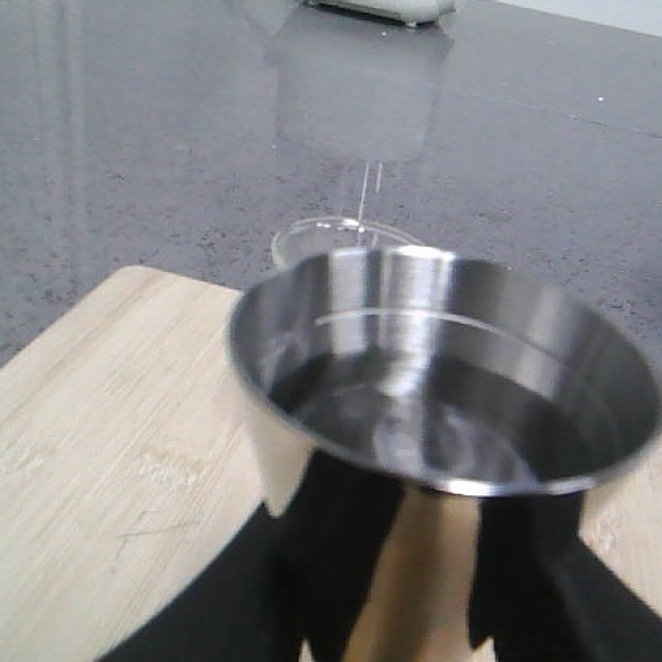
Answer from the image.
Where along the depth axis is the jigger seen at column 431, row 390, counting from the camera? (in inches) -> 4.2
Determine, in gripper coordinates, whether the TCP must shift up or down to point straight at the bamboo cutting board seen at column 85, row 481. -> down
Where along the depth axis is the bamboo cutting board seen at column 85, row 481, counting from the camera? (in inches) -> 8.4
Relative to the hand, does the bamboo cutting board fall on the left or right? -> left
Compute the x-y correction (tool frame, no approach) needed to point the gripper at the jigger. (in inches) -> 0.2 to the right, 1.0 up
